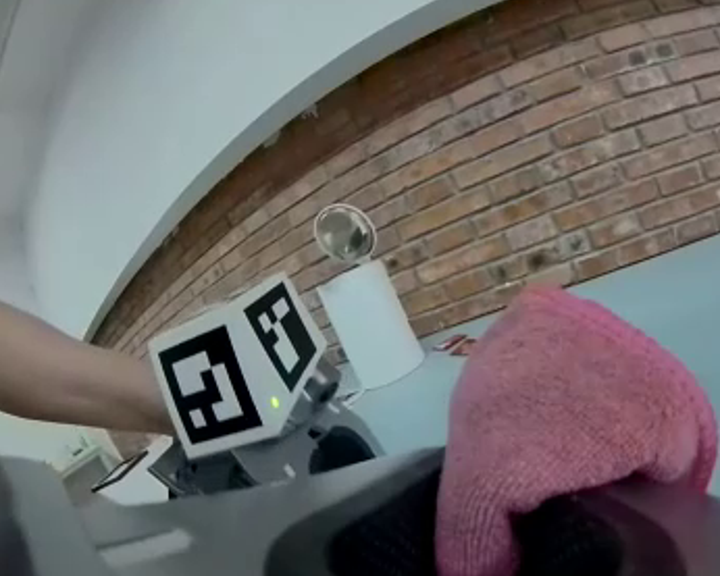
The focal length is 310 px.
Q: What is the distance between the camera and the spot at (x=579, y=94) (metres)?
A: ~0.486 metres
Q: What is the distance between the camera and the spot at (x=598, y=412) (metres)?
A: ~0.056 metres
Q: What is the distance between the camera and the spot at (x=500, y=161) (metres)?
A: ~0.609 metres
Q: What is the distance between the camera and the spot at (x=656, y=452) (metres)?
A: ~0.044 metres
Q: What is the distance between the camera and the spot at (x=525, y=198) (metres)?
A: ~0.596 metres
Q: What is the distance between the camera and the spot at (x=261, y=258) (metres)?
A: ~1.040 metres
Q: depth from camera for the spot at (x=415, y=229)
In metres, please.
A: ~0.749 metres
